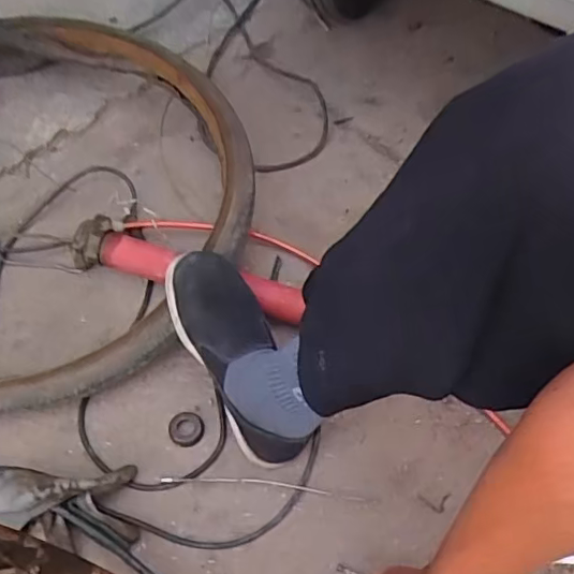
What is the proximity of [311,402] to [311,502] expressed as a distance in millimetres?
155

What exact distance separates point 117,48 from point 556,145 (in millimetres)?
723

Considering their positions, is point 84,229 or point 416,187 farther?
point 84,229

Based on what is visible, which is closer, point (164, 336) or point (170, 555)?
point (170, 555)

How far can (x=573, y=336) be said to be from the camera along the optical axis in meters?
0.403

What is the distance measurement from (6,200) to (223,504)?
21.16 inches

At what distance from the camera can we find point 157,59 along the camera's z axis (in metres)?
0.882

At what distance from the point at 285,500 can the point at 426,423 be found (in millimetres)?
193

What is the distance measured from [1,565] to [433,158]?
1.442ft

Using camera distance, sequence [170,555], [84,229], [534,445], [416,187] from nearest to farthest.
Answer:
[534,445]
[416,187]
[170,555]
[84,229]

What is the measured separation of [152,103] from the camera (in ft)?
3.127

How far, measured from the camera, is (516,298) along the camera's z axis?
1.285ft

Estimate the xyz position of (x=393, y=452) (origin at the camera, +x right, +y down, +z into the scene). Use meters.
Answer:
(0.124, 0.192, 0.693)

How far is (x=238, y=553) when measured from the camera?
0.619 m

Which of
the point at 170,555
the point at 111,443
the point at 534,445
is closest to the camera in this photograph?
the point at 534,445

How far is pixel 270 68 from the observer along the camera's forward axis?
102.5 cm

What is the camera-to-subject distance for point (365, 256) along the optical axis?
48.5cm

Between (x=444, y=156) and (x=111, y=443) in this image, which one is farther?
(x=111, y=443)

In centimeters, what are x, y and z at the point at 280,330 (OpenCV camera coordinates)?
(-0.8, 5.5, 74.7)

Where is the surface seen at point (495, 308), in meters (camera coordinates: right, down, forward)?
(0.134, 0.015, 0.399)

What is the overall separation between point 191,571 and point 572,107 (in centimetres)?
54.0

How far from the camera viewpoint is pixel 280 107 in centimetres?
97.5

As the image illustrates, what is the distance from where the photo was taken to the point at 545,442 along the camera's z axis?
0.336 m
